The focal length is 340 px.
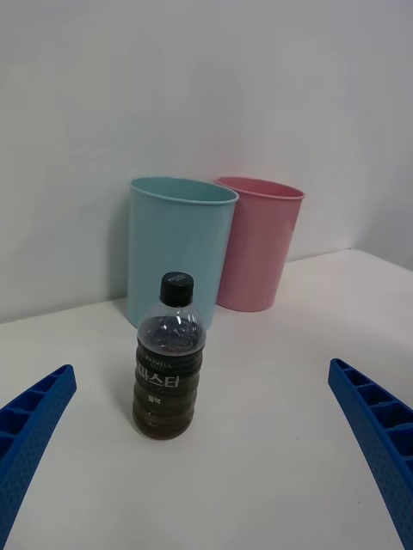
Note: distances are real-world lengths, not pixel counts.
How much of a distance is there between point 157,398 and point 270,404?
0.166m

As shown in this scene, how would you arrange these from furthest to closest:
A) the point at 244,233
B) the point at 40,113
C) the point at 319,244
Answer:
the point at 319,244, the point at 244,233, the point at 40,113

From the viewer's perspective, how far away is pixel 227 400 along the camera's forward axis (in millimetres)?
428

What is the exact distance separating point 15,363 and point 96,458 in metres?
0.191

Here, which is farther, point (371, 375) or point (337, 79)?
point (337, 79)

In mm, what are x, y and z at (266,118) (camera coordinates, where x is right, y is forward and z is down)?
(119, 654, -309)

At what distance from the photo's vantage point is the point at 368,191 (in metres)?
0.983

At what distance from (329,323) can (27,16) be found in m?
0.643

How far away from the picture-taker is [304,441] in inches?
15.06

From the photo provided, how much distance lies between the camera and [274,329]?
0.601m

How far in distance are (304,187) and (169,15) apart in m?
0.467

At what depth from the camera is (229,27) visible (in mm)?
535

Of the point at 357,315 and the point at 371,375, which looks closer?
the point at 371,375

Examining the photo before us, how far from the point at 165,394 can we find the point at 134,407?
0.055 meters

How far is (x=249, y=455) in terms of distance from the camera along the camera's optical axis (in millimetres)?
358

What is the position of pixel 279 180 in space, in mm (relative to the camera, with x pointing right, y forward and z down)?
(163, 746, -214)

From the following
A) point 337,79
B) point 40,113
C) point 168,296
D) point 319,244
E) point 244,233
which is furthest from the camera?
point 319,244

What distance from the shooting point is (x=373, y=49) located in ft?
2.454

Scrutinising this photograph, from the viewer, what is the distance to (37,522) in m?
0.277

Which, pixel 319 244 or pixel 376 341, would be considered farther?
pixel 319 244

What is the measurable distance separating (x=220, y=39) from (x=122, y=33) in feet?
0.550

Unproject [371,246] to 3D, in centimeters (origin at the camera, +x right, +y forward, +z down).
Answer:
(56.3, 114.1, -10.4)

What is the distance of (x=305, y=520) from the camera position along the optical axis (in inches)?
11.98
